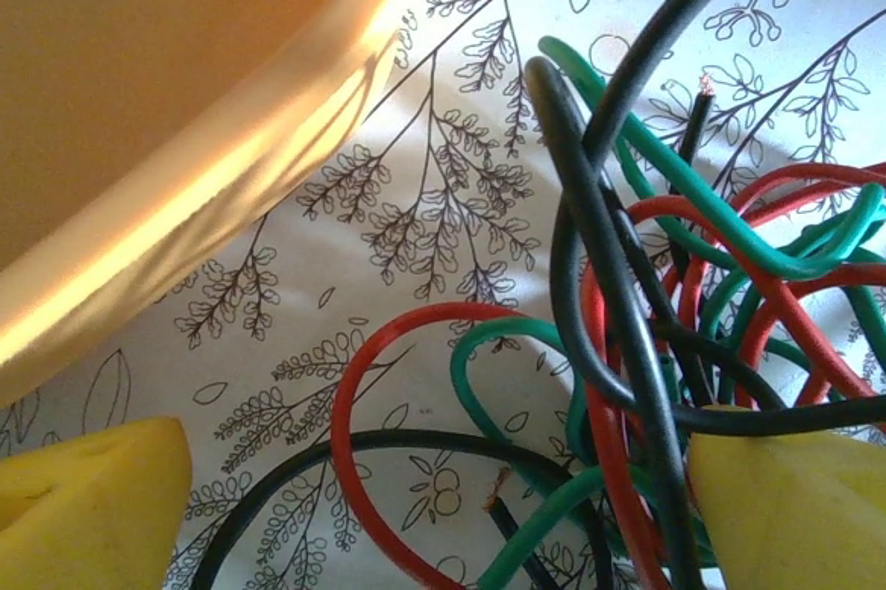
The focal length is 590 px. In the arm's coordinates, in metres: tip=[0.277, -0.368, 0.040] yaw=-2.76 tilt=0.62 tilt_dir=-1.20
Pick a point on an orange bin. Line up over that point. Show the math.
Orange bin: at (120, 44)
Going straight down, the gripper lands at: (437, 422)
Gap right in the image ≈ -0.065 m
Gap up in the image ≈ 0.078 m
Image right, in the arm's axes = (cos(yaw), sin(yaw)) = (cos(-2.76), sin(-2.76)) = (-0.928, -0.372)
Image up, in the arm's axes = (-sin(yaw), cos(yaw)) = (0.372, -0.928)
Move = gap right · image right + gap up · image up = -0.065 · (-0.928, -0.372) + 0.078 · (0.372, -0.928) = (0.089, -0.048) m
New position = tip + move = (0.277, -0.368) + (0.089, -0.048) = (0.366, -0.416) m
Distance to move = √(0.089² + (-0.048)²) = 0.101 m
Lined up before the move (within 0.02 m)? 0.101 ≥ 0.02, so no
